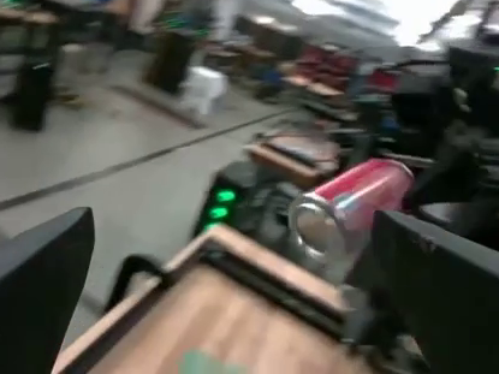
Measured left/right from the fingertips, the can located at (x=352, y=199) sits 105 millimetres right.
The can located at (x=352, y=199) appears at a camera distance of 298 millimetres.
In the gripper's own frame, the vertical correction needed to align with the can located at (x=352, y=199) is 74 millimetres down.
